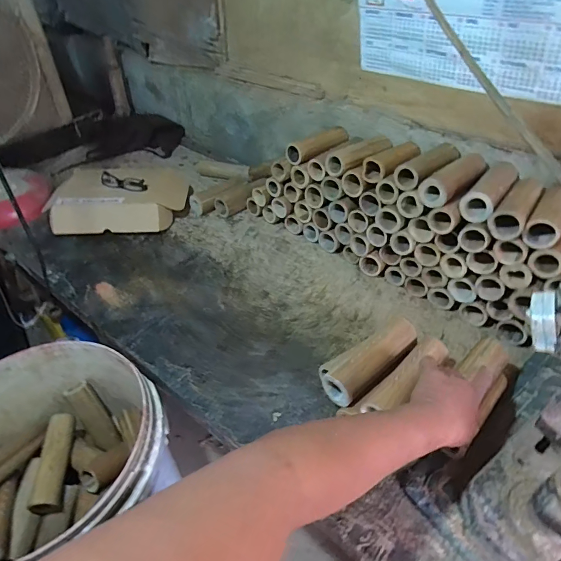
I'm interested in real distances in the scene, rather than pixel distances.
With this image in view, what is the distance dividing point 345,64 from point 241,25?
0.36 m

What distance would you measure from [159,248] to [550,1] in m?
0.89

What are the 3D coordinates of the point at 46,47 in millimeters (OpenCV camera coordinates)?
(-706, -702, 1181)

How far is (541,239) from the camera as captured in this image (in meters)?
0.68

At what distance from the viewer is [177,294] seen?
86.0 centimetres

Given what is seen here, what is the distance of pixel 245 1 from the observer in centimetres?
105.0

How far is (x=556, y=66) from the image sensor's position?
65.6 cm

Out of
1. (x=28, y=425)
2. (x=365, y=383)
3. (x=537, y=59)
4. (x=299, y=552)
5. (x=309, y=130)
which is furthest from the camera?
(x=309, y=130)

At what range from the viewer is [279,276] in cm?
91.3

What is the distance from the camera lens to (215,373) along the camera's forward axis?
71.3 cm

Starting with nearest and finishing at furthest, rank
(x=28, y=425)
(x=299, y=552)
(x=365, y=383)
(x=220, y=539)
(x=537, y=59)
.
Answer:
(x=220, y=539)
(x=365, y=383)
(x=537, y=59)
(x=28, y=425)
(x=299, y=552)

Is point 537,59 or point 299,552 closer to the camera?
point 537,59

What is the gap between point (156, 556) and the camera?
8.71 inches

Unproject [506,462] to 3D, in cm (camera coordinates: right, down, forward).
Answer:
(32.3, 26.1, 56.0)

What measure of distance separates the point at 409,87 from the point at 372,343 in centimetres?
63.2

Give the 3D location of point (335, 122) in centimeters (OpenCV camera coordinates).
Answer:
(14.5, -41.6, 102.9)

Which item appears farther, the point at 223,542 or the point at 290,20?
the point at 290,20

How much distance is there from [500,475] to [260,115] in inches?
41.52

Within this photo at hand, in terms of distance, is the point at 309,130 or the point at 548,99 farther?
the point at 309,130

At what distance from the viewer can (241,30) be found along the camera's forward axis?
3.669ft

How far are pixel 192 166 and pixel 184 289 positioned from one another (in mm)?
611

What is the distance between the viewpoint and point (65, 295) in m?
0.85

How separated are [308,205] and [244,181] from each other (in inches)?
10.22
